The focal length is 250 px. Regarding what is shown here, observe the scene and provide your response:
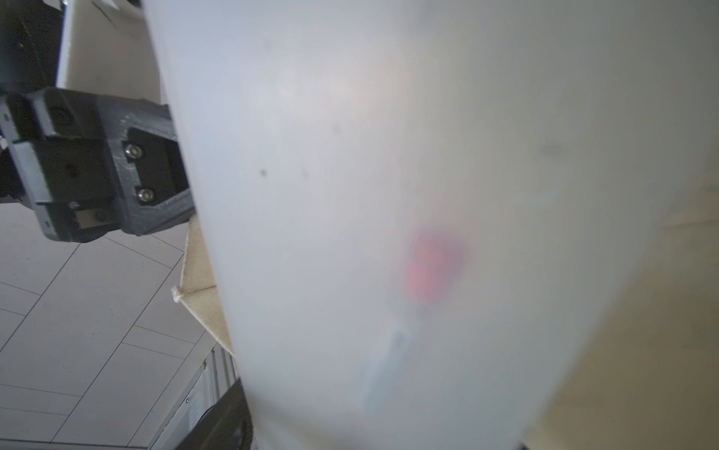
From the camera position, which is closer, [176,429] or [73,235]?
[73,235]

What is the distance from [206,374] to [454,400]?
63.1 centimetres

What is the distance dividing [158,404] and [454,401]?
0.745 meters

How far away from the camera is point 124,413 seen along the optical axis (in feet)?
1.749

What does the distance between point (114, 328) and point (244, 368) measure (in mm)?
613

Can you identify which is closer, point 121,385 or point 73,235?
point 73,235

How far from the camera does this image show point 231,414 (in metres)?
0.065

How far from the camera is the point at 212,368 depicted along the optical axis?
0.539m

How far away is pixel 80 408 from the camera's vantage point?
0.491 m

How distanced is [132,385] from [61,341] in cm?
15.1

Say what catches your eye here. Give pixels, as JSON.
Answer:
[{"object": "case", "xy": [388, 156]}]

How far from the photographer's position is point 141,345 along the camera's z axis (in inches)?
20.35

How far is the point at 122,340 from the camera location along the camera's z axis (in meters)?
0.498

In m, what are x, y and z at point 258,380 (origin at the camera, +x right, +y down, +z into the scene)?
(-0.024, 0.035, 0.066)

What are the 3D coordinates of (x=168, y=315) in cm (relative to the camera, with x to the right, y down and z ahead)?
(-38.0, 15.6, 52.6)

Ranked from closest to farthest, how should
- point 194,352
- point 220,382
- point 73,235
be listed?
point 73,235, point 220,382, point 194,352

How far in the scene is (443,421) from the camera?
0.238 ft

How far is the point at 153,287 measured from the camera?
499mm
